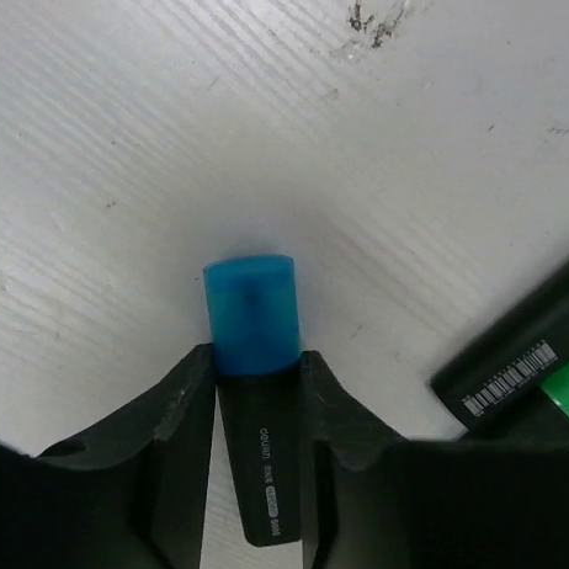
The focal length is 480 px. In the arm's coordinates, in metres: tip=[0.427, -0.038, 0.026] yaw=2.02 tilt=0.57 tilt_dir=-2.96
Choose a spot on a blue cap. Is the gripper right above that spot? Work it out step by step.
Blue cap: at (251, 301)
Where the gripper would land: (255, 357)
Gap right in the image ≈ -0.003 m
Gap up in the image ≈ 0.022 m
Image right, in the arm's axes = (cos(yaw), sin(yaw)) = (cos(2.02), sin(2.02)) = (-0.434, 0.901)
Image up, in the arm's axes = (-sin(yaw), cos(yaw)) = (-0.901, -0.434)
Move = gap right * image right + gap up * image up = -0.003 * (-0.434, 0.901) + 0.022 * (-0.901, -0.434) = (-0.019, -0.012) m
Goal = tip + move = (0.427, -0.038) + (-0.019, -0.012) = (0.408, -0.050) m
Length of the move = sqrt((-0.019)^2 + (-0.012)^2) = 0.022 m
Lined up (within 0.02 m)? 0.022 >= 0.02, so no
